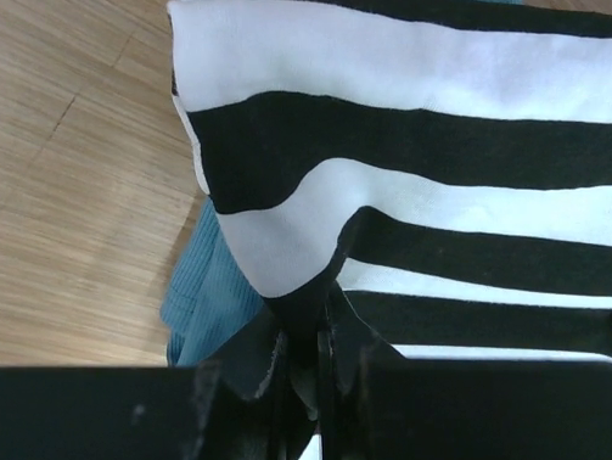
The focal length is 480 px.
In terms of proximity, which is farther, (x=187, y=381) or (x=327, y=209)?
(x=327, y=209)

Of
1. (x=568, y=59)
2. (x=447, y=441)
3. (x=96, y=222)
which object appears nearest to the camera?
(x=447, y=441)

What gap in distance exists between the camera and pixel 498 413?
3.2cm

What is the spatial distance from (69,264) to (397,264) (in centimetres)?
11.6

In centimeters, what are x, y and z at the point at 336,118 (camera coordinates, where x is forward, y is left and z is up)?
(11.6, -0.7, 2.7)

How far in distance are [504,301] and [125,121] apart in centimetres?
13.6

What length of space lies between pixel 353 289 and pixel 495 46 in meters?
0.08

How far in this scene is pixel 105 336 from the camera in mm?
194

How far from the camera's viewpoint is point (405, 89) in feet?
0.38

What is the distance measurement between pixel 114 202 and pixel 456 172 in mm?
113

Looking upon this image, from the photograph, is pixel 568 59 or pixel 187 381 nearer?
pixel 187 381

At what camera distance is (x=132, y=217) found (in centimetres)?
16.9

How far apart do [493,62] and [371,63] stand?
0.118ft

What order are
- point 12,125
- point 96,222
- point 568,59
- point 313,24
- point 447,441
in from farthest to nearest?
1. point 96,222
2. point 12,125
3. point 568,59
4. point 313,24
5. point 447,441

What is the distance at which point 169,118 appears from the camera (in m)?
0.15

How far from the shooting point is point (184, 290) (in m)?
0.17

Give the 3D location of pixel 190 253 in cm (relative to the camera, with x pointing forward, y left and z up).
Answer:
(17.1, 4.1, -0.8)

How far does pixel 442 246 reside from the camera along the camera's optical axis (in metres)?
0.15

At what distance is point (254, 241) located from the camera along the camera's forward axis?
111mm

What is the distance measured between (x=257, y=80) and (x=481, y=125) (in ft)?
0.21

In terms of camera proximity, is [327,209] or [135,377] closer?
[135,377]

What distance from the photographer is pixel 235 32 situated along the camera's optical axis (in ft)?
0.32

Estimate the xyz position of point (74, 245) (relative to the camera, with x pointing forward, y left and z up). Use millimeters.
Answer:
(170, 82, -5)
